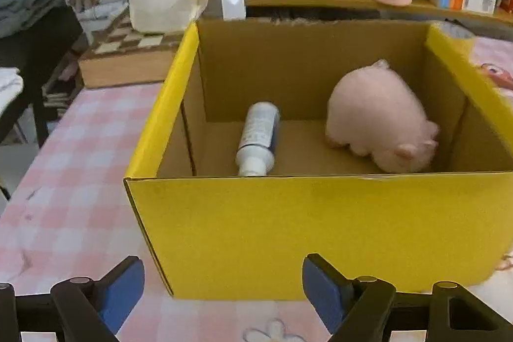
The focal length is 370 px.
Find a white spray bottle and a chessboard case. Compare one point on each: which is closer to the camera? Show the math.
White spray bottle: at (259, 139), depth ≈ 31.5 cm
Chessboard case: at (126, 55), depth ≈ 45.2 cm
Comparison: 31.5 < 45.2
Closer to the camera: white spray bottle
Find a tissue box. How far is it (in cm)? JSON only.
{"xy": [165, 1], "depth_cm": 44.3}
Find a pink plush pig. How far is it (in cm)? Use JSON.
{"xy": [377, 119], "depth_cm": 28.4}
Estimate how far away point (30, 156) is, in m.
0.977
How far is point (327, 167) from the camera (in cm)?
32.7
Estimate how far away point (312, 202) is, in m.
0.168
